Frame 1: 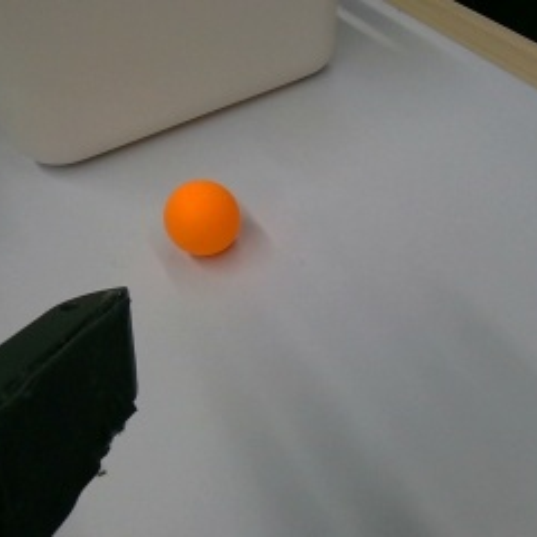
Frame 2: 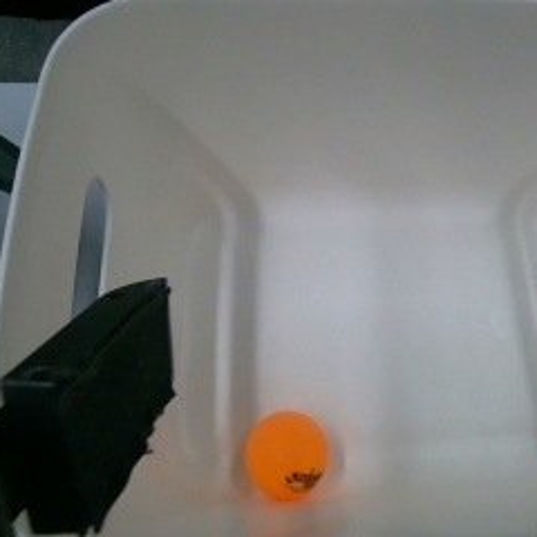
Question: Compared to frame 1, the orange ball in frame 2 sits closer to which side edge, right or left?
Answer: right

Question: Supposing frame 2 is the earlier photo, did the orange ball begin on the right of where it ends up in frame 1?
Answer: yes

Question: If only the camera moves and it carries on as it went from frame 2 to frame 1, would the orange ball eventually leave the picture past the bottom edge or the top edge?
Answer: the top edge

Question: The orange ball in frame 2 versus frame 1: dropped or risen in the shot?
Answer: dropped

